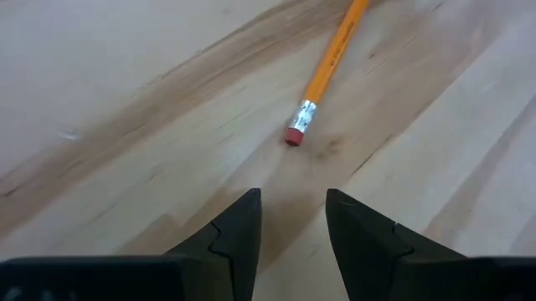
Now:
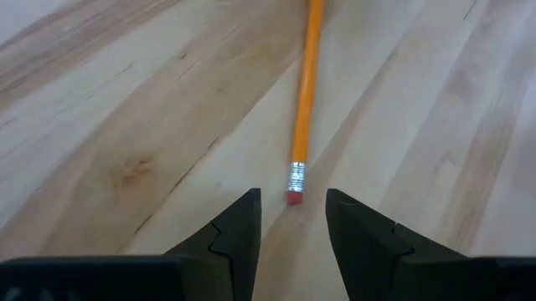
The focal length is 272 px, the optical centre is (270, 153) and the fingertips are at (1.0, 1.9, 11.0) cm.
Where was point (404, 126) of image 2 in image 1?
out of view
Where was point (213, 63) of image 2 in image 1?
[395, 66]
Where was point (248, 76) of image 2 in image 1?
[422, 81]
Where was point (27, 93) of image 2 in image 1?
[253, 69]
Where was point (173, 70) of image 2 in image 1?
[364, 67]
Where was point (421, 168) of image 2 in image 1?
out of view
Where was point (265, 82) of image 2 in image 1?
[435, 89]
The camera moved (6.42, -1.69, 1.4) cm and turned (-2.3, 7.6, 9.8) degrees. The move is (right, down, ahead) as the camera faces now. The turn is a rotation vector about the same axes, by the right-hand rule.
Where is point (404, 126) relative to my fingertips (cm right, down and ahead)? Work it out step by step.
Same point in image 1: out of view, so can't triangulate
Depth by eye ≈ 17.1 cm
Right of the camera = (x - centre x) * depth / focal length = (404 - 270) * 17.1 / 272 = 8.4 cm
Down from the camera = (y - centre y) * depth / focal length = (126 - 153) * 17.1 / 272 = -1.7 cm
Offset = (right, down, depth) - fingertips = (8.4, -1.7, 17.1) - (1.0, 1.9, 11.0) = (7.4, -3.6, 6.1) cm
Between the fingers? no
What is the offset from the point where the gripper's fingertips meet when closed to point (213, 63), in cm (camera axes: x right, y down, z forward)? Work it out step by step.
Same point in image 1: (395, 66)
Lens distortion: small
Without the rotation = (395, 66) rotated by (2.3, -7.6, -9.8) degrees = (339, 42)
Shift in x = 339 - 213 = 126 px
Pixels from centre = 339 - 270 = 69 px
Depth = (focal length * move right - pixels from centre * move ahead) / shift = (272 * 6.42 - 69 * 1.4) / 126 = (1746.24 - 96.6) / 126 = 1649.64 / 126 = 13.1 cm
Right of the camera = (x - centre x) * depth / focal length = (213 - 270) * 13.1 / 272 = -2.7 cm
Down from the camera = (y - centre y) * depth / focal length = (63 - 153) * 13.1 / 272 = -4.3 cm
Offset = (right, down, depth) - fingertips = (-2.7, -4.3, 13.1) - (1.0, 1.9, 11.0) = (-3.7, -6.2, 2.1) cm
Between the fingers? no
